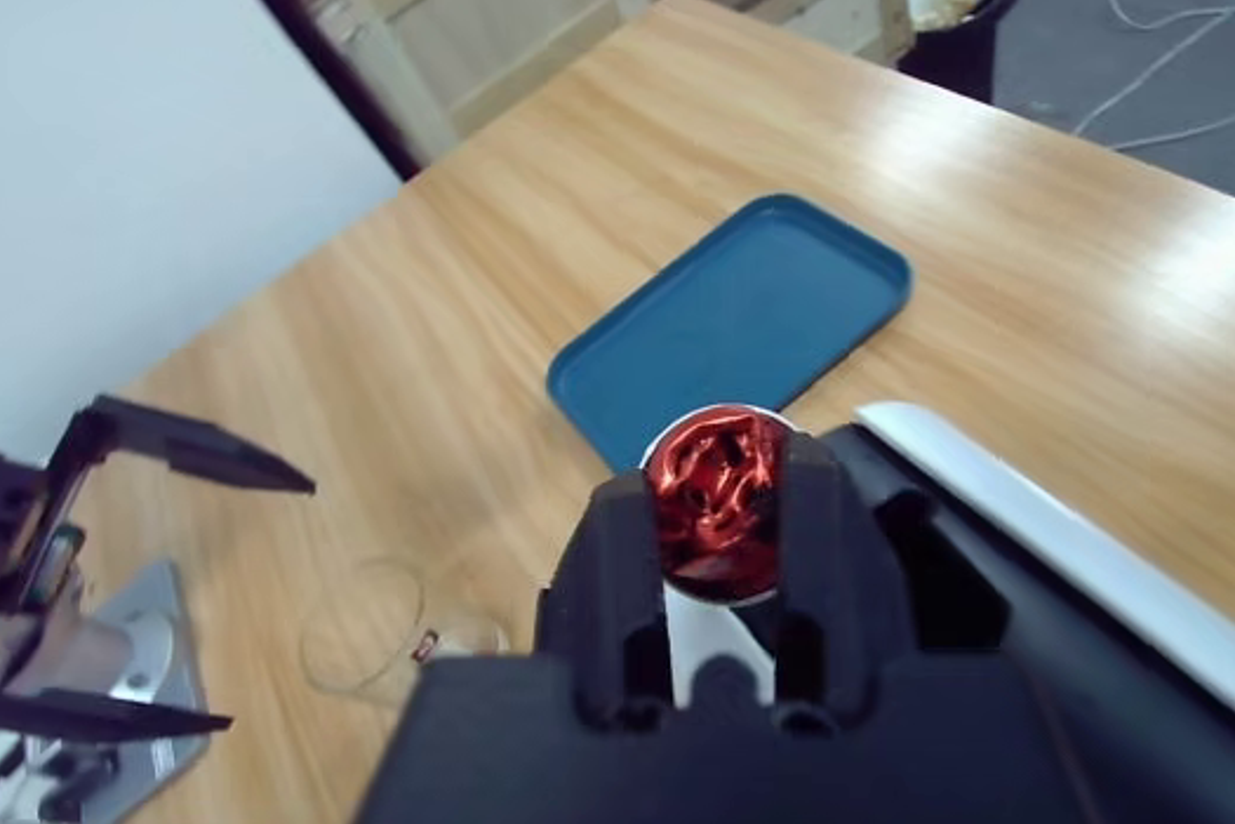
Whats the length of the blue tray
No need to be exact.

roughly 9 inches

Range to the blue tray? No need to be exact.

roughly 20 inches

